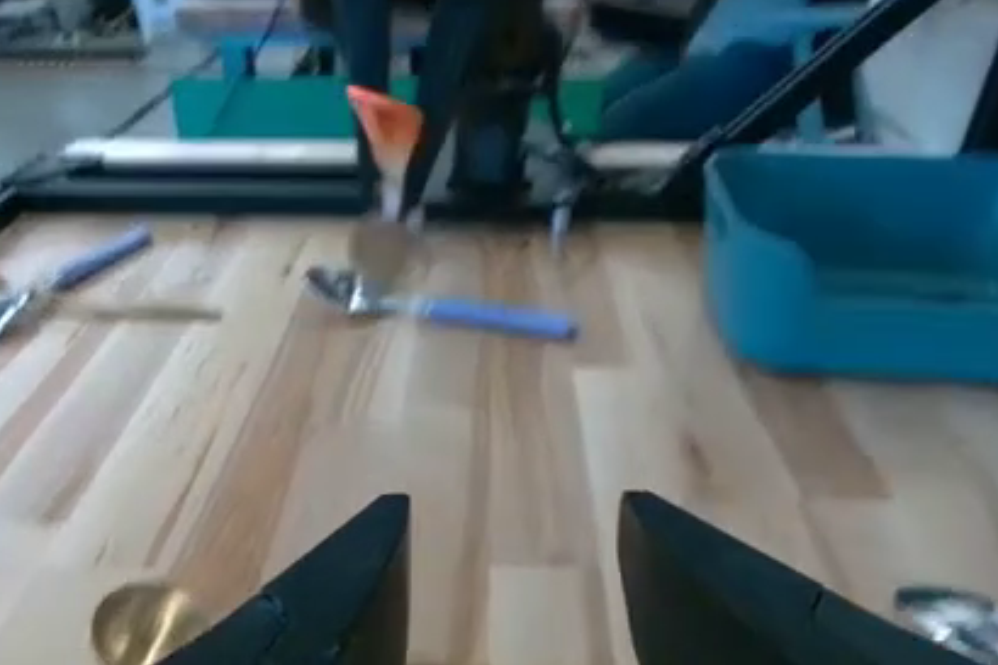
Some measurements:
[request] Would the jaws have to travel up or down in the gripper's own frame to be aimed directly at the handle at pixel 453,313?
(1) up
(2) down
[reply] (2)
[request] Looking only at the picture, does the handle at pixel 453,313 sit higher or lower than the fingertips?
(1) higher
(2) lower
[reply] (1)
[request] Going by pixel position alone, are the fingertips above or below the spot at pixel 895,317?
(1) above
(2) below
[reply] (2)
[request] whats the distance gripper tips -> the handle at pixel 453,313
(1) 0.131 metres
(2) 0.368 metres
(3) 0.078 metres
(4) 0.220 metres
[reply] (2)
